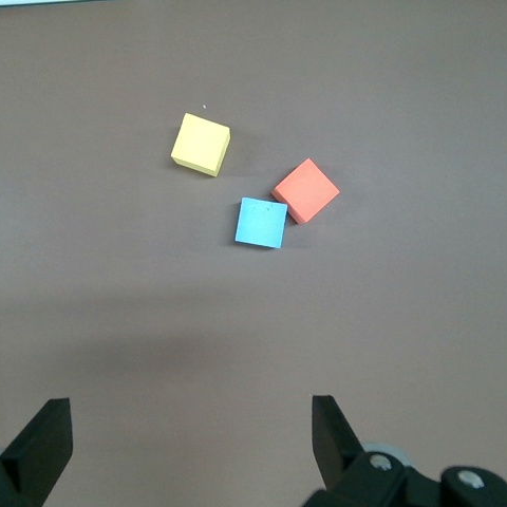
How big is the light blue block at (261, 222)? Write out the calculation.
True span ~ 5.8 cm
Opposite edges: (239, 219), (283, 226)
Apparent span = sqrt((283 - 239)**2 + (226 - 219)**2) = 45 px
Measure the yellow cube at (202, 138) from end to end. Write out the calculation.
True span ~ 6.6 cm
Opposite edges: (193, 168), (209, 120)
Apparent span = sqrt((209 - 193)**2 + (168 - 120)**2) = 51 px
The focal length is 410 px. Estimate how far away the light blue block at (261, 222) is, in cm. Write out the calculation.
Depth = focal length * true span / apparent span = 410 * 5.8 / 45 = 52.8 cm
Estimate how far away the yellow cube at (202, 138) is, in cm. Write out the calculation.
Depth = focal length * true span / apparent span = 410 * 6.6 / 51 = 53.1 cm
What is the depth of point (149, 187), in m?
0.603
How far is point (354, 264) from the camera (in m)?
0.596
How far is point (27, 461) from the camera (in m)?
0.115
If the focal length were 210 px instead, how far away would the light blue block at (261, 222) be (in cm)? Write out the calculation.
Depth = focal length * true span / apparent span = 210 * 5.8 / 45 = 27.1 cm
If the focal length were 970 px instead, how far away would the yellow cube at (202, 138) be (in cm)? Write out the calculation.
Depth = focal length * true span / apparent span = 970 * 6.6 / 51 = 125.5 cm
